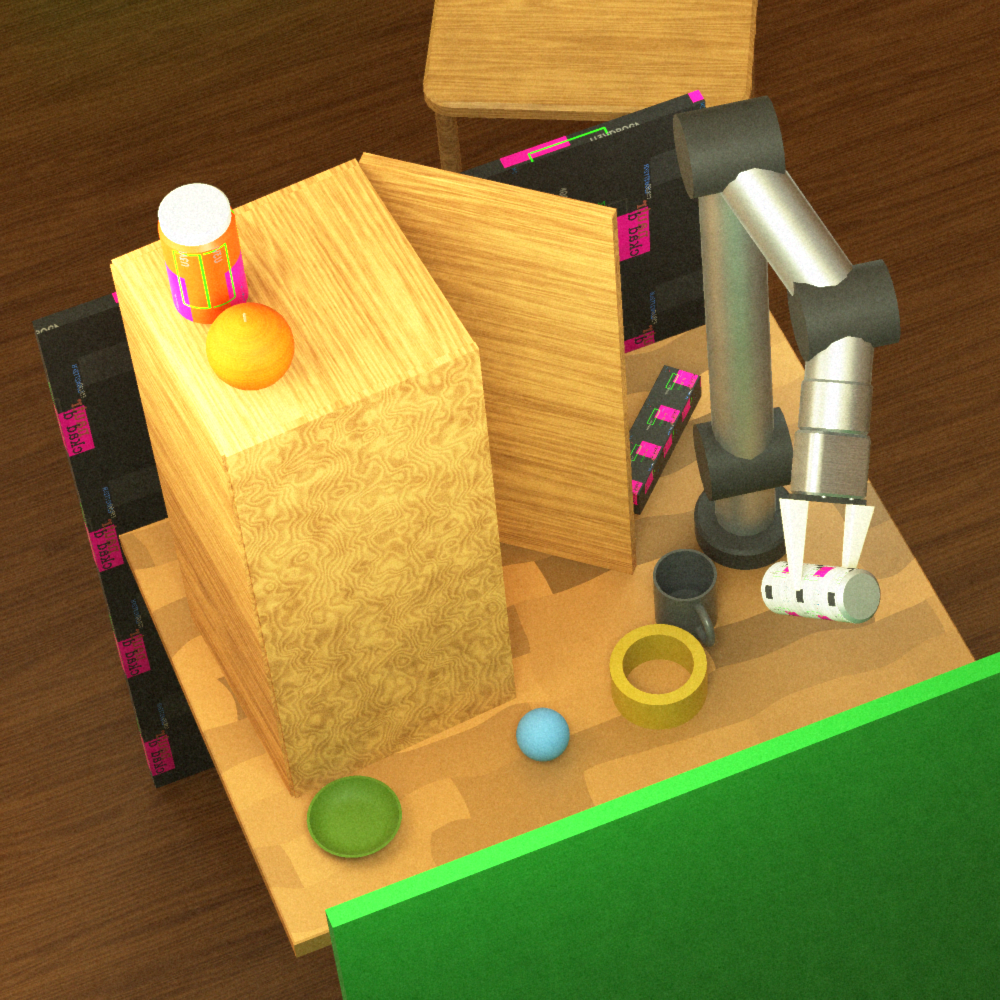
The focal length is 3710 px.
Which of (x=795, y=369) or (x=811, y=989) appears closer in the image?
(x=811, y=989)

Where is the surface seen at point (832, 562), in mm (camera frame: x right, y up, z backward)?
(364, -68, -4052)

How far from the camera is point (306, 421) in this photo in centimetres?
344.8

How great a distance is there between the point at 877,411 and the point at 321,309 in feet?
5.904

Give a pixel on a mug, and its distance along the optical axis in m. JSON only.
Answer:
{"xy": [687, 593], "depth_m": 4.035}

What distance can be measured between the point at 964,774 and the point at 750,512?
0.600 metres

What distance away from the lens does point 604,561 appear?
4.053 meters

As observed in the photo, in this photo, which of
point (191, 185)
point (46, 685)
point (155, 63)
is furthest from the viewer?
point (155, 63)

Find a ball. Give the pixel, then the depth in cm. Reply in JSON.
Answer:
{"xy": [542, 734], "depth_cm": 388.3}

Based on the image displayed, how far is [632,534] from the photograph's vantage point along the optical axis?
400.4 centimetres

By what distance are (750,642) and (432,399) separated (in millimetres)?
640

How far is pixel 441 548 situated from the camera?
3.701 metres

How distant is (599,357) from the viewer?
3.757 m

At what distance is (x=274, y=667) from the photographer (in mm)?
3718

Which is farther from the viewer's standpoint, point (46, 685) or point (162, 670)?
point (46, 685)

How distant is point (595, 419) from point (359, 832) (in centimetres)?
49.9

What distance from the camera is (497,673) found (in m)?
3.921

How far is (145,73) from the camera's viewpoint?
565.1cm

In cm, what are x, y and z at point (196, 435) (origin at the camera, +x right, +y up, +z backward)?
(-28.8, 6.1, -351.6)
